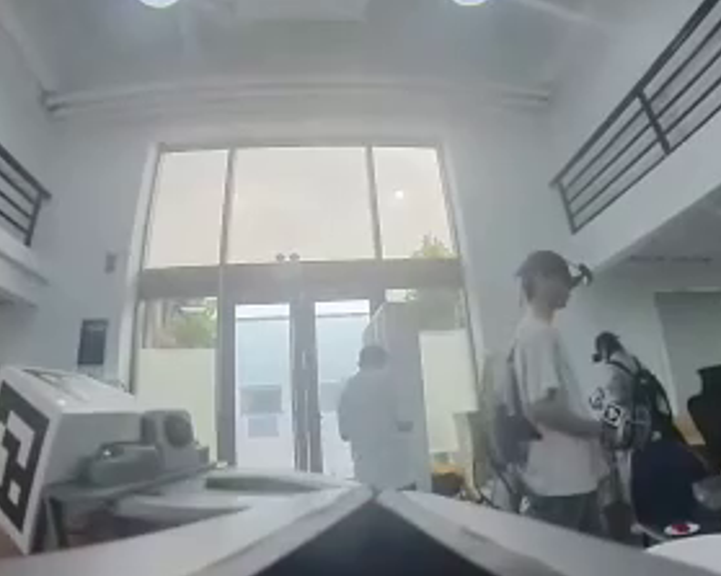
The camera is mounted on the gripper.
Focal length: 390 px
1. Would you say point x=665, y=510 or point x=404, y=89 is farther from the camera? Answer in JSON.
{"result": "point x=404, y=89"}
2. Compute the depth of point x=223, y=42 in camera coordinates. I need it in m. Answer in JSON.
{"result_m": 3.99}
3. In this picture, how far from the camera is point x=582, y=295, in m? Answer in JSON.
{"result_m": 3.88}
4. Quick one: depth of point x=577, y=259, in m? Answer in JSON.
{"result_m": 3.80}
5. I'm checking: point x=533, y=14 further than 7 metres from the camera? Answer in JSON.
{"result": false}
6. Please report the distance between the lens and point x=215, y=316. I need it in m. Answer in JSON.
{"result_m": 3.82}
